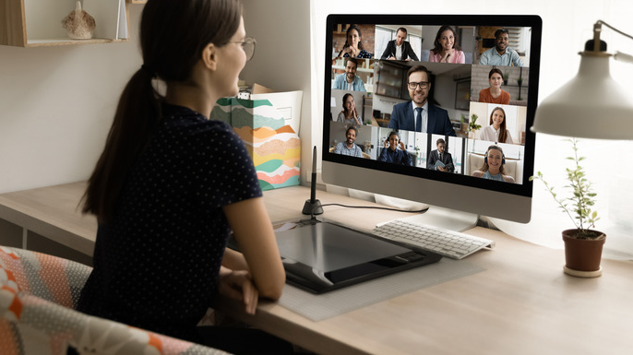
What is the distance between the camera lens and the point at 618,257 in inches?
63.7

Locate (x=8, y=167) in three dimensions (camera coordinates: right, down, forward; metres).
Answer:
(-0.95, -0.03, 2.23)

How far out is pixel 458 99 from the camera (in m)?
1.64

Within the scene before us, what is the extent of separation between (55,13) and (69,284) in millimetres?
1052

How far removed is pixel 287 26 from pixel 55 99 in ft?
2.60

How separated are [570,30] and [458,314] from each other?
771 millimetres

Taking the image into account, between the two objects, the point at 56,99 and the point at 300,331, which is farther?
the point at 56,99

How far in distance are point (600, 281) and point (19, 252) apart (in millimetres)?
1165

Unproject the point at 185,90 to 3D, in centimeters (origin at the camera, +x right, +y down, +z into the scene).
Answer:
(-25, -17, 140)

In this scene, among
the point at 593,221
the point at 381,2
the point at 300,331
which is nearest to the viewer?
the point at 300,331

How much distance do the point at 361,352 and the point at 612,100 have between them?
23.1 inches

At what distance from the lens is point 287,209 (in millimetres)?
2032

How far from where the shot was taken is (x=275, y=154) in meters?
2.30

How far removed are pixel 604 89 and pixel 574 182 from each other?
0.54m

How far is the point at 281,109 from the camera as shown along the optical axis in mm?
2308

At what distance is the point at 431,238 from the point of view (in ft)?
5.65

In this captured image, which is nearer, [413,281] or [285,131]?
[413,281]

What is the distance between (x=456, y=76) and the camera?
1.64 meters

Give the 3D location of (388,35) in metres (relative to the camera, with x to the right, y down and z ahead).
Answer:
(0.18, -0.35, 1.78)

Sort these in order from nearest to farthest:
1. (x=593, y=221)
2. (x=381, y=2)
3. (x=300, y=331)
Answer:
(x=300, y=331)
(x=593, y=221)
(x=381, y=2)

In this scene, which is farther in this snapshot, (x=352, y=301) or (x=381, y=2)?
(x=381, y=2)

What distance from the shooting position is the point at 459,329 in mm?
1222

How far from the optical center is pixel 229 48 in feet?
4.59
